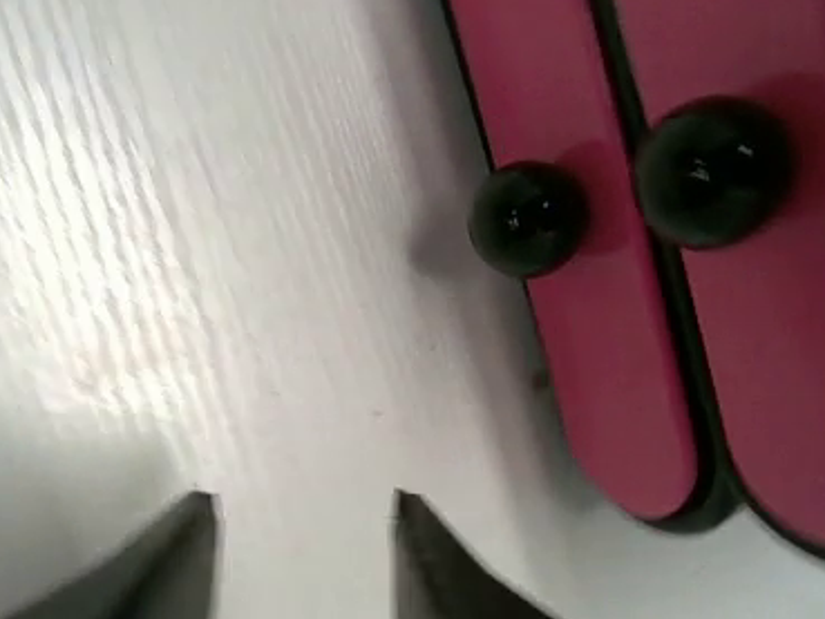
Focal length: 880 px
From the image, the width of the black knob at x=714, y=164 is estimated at 3 cm.
